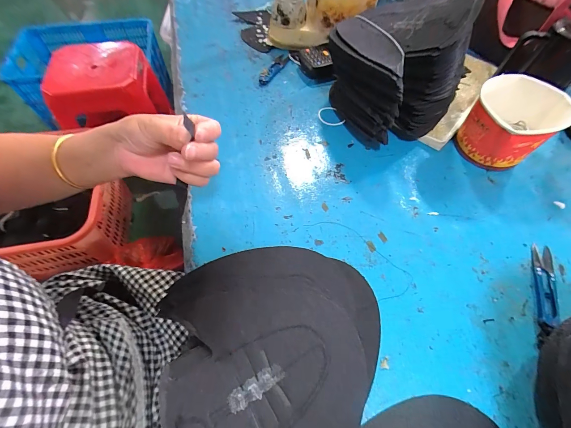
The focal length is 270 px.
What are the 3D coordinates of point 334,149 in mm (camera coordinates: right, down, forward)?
(75, -100, 424)

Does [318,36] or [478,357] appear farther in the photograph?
[318,36]

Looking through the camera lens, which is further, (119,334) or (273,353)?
(119,334)

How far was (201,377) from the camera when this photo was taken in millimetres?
234

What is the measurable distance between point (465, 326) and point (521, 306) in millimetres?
76

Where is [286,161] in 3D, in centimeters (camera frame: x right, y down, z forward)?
(0.1, -7.8, 40.5)

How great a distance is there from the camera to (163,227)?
3.919ft

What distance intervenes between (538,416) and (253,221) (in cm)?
34.7

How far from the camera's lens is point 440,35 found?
342mm

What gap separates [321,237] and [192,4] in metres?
0.682

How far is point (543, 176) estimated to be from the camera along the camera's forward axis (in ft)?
1.352

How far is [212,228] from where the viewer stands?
35.1 centimetres

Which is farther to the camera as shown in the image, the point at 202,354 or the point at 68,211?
the point at 68,211

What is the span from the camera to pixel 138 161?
0.892 feet

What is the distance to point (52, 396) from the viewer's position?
206mm

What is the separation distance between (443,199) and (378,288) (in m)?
0.168

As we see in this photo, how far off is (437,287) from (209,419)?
0.270 m

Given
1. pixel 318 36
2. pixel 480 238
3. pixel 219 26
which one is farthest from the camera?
pixel 219 26

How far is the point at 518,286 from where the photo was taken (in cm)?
32.0

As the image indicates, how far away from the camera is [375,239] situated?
0.348 meters

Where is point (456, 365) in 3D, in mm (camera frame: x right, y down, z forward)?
(173, 153, 277)

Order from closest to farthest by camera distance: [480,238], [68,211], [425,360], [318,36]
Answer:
[425,360] < [480,238] < [318,36] < [68,211]

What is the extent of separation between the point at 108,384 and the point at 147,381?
5.6 centimetres
